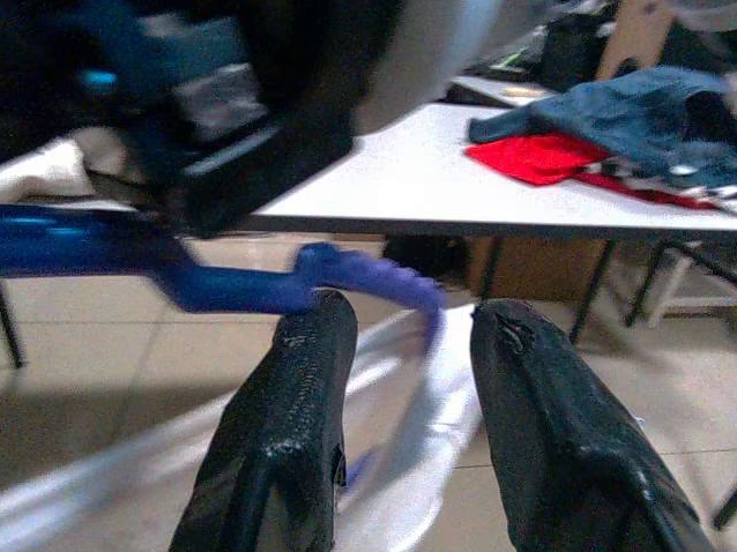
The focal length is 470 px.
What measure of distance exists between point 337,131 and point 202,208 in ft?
0.098

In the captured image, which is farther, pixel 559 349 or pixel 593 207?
pixel 593 207

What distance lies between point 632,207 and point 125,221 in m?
0.638

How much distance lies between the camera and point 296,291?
9.1cm

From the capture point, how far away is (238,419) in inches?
2.48

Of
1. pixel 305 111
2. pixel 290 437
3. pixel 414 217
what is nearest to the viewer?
pixel 290 437

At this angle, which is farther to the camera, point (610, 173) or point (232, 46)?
point (610, 173)

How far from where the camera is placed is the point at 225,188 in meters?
0.077

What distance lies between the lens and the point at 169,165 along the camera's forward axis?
72 millimetres

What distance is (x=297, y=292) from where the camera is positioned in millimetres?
91

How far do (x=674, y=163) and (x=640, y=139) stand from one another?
5.7 centimetres

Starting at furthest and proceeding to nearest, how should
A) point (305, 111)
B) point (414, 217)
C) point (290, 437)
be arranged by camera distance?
point (414, 217) > point (305, 111) > point (290, 437)

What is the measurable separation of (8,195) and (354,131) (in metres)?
0.380

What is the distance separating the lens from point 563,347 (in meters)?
0.074

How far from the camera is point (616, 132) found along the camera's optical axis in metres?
0.630

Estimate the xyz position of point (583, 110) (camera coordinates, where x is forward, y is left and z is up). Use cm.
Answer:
(66.0, -30.7, 23.6)

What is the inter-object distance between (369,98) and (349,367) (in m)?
0.051

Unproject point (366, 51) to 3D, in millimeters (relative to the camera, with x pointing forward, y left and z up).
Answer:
(80, 0, 38)

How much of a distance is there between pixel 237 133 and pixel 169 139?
11mm

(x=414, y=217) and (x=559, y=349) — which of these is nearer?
(x=559, y=349)

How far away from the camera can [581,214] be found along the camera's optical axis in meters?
0.557

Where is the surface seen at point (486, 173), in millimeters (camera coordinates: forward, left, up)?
(639, -162, 140)

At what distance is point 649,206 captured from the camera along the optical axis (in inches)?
23.57
